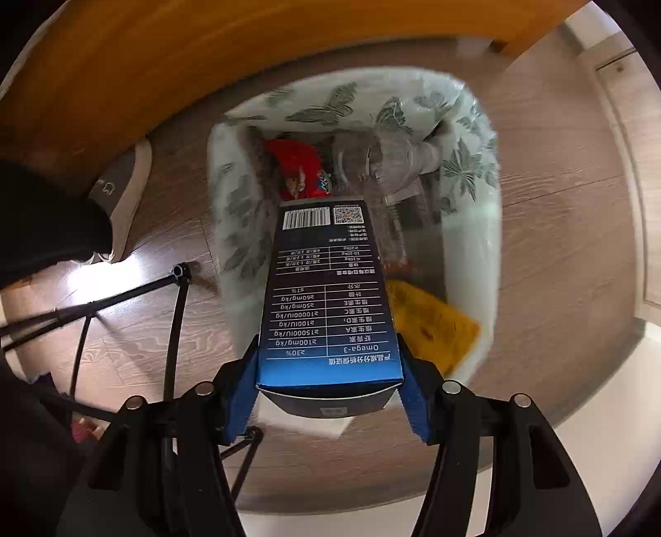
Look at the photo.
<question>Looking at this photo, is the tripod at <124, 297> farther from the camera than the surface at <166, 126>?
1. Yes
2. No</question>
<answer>1</answer>
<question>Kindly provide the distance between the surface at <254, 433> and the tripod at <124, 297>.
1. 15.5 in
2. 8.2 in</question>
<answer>1</answer>
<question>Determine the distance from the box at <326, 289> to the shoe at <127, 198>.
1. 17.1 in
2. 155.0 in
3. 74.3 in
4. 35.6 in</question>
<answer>1</answer>
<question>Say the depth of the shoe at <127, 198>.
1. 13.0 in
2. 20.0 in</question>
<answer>1</answer>
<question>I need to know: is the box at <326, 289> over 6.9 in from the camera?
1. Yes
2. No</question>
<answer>2</answer>
